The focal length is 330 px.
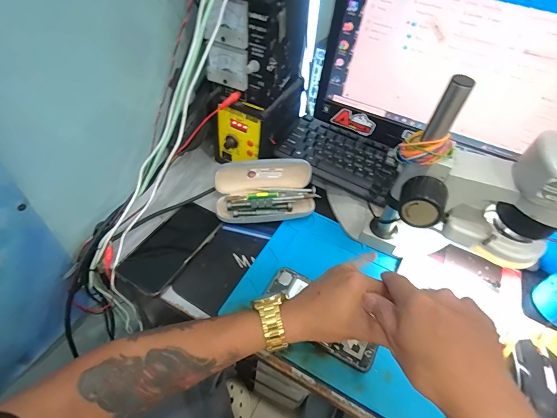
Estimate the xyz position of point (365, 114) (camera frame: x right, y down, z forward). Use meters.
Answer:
(0.139, -0.151, 0.529)

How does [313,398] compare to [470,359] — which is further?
[313,398]

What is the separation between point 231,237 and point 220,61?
258 mm

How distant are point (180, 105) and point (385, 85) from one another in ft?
0.972

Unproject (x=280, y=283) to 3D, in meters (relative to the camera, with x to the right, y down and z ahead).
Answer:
(0.003, 0.103, 0.457)

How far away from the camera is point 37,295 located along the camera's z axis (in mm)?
434

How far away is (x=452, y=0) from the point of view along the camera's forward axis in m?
0.399

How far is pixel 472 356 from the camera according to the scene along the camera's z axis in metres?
0.229

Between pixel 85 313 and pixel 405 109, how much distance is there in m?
0.596

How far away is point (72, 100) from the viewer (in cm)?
38.2

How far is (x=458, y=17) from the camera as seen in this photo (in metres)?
0.403

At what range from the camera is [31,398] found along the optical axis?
29.0cm

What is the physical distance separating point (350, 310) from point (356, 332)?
0.023m

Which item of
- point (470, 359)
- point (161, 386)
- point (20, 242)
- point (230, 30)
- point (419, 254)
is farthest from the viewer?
point (419, 254)

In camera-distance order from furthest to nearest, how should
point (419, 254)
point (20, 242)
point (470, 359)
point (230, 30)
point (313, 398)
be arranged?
point (313, 398) > point (419, 254) > point (230, 30) > point (20, 242) > point (470, 359)

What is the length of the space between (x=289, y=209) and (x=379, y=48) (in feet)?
0.881

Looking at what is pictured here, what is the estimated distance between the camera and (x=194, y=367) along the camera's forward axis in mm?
330

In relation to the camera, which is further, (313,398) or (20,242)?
(313,398)

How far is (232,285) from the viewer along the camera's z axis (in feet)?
1.494

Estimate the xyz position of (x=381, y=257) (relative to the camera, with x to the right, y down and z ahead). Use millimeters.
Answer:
(158, 74, 505)

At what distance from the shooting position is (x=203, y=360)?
331mm

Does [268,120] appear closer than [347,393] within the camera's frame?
No

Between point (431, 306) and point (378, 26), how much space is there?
37.3 cm
